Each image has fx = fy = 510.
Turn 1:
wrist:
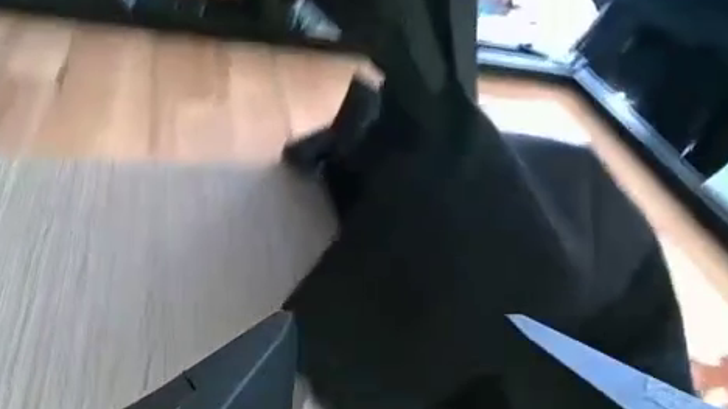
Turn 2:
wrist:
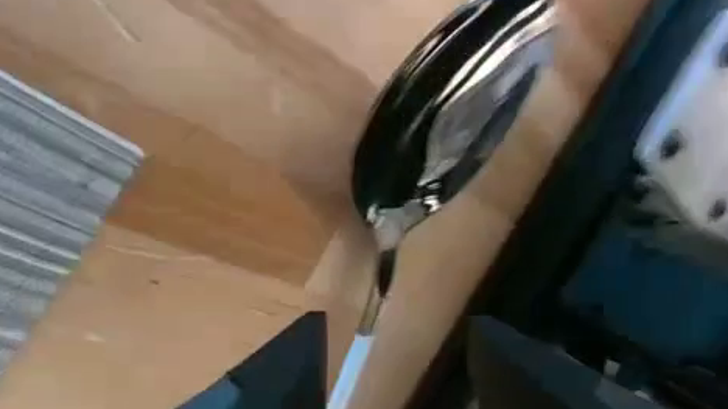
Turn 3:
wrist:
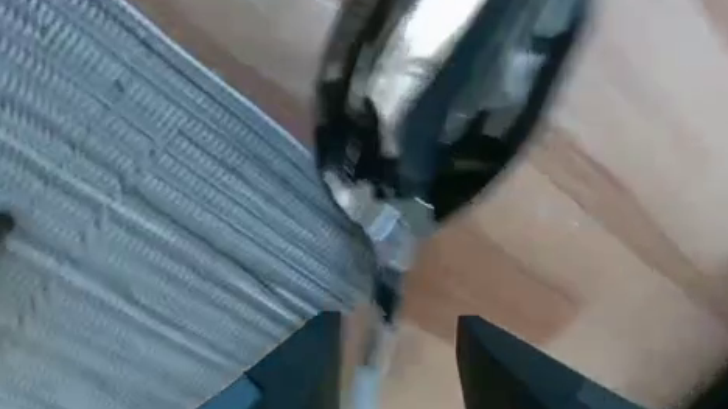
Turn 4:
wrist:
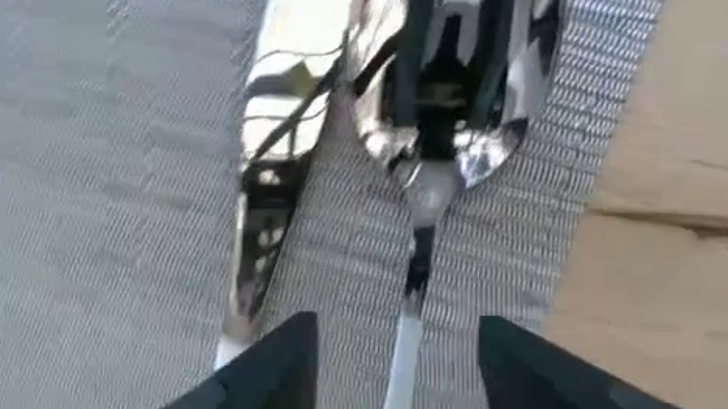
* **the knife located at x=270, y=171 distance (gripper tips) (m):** 0.054
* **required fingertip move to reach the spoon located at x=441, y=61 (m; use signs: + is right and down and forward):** (0.009, -0.055, 0.023)
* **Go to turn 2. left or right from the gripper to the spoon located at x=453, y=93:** right
